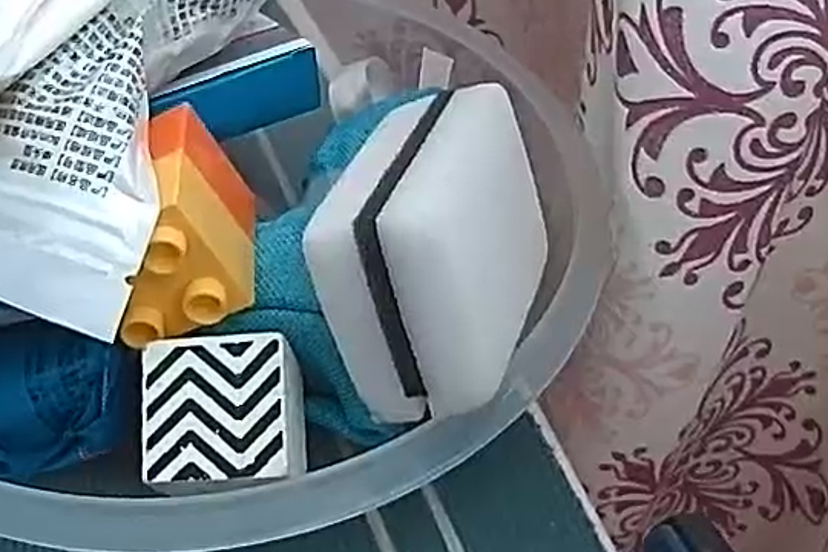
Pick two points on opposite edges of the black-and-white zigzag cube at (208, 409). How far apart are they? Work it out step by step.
Physical size: about 3.3 cm
Opposite edges: (140, 413), (303, 405)
Size in the image = sqrt((303 - 140)^2 + (413 - 405)^2) = 163 px
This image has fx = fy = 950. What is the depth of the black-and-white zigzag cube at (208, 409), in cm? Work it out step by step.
Distance = focal length * physical size / size in the image = 950 * 3.3 / 163 = 19.2 cm
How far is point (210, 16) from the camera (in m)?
0.220
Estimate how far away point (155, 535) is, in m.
0.166
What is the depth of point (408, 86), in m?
0.309
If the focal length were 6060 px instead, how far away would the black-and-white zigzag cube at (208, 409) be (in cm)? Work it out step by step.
Distance = focal length * physical size / size in the image = 6060 * 3.3 / 163 = 122.7 cm
